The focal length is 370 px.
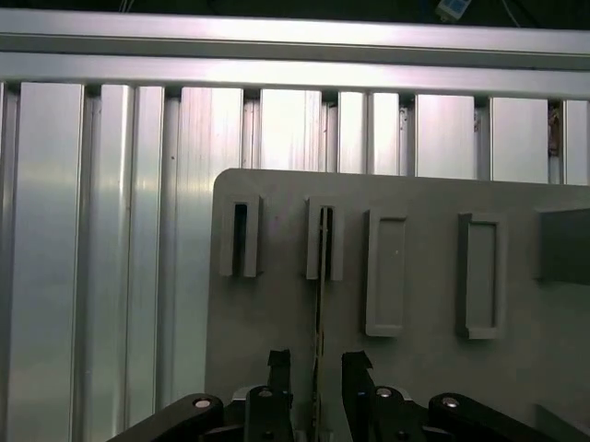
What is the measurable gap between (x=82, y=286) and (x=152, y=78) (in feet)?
0.361

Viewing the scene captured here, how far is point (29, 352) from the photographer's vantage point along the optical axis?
176 millimetres

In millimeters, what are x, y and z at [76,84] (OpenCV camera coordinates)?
(-111, -72, 182)

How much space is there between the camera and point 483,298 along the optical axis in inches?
6.63

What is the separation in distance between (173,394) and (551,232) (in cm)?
19.9

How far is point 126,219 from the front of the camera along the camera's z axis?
0.598 ft

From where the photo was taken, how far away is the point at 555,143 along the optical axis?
0.634ft

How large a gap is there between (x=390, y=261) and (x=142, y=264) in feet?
0.395

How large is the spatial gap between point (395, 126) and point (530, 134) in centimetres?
7.1

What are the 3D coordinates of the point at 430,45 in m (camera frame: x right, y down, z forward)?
(0.070, -0.094, 0.188)

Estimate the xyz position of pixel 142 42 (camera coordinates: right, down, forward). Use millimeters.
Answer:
(-77, -93, 183)

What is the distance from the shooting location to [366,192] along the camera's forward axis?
176mm

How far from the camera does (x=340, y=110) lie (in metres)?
0.187

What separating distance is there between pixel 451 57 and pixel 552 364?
163 millimetres

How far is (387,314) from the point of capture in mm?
167

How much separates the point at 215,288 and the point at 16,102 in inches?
5.51

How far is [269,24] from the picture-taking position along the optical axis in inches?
7.32

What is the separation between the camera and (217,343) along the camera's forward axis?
0.567 ft
